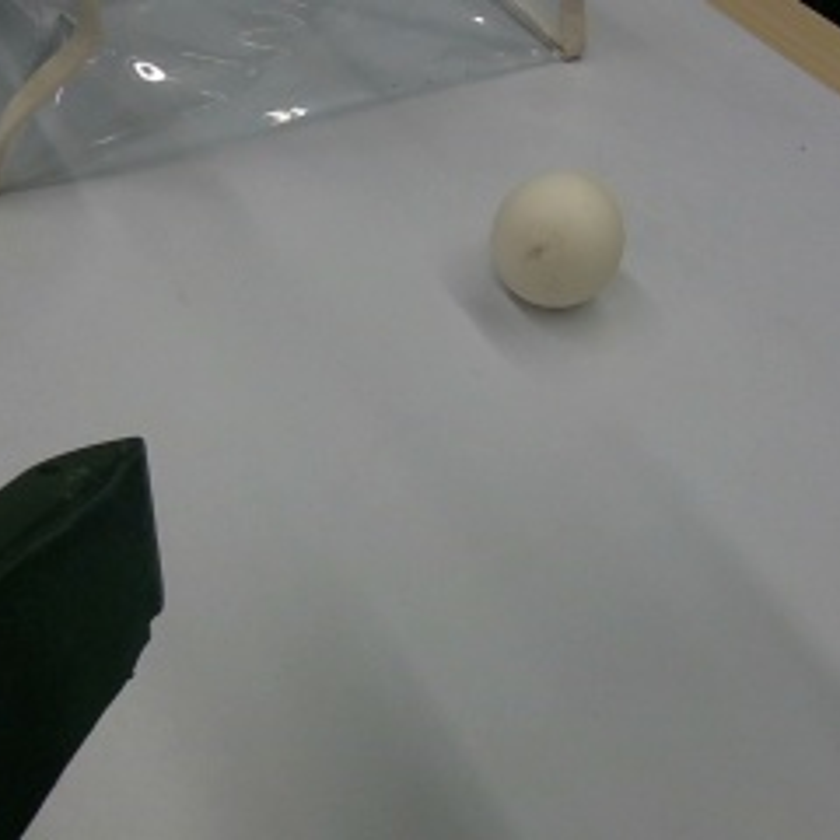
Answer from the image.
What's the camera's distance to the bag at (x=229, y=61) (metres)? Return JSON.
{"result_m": 0.301}

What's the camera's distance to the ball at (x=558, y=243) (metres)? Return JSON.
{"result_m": 0.211}

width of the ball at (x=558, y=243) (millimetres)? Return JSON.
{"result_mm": 38}

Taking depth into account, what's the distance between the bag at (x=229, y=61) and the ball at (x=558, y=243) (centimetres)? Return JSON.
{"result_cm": 17.6}

